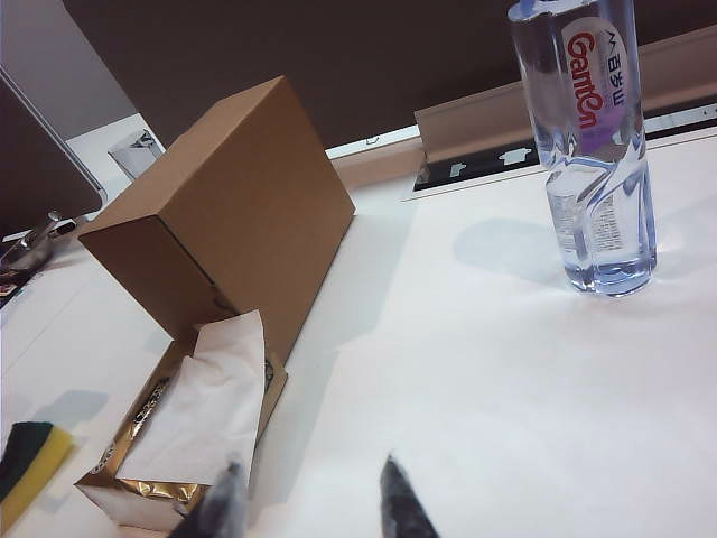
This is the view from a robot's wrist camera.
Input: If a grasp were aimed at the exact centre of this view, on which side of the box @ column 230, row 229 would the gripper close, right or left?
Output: Right
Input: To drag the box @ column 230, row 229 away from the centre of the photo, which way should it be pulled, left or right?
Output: Left
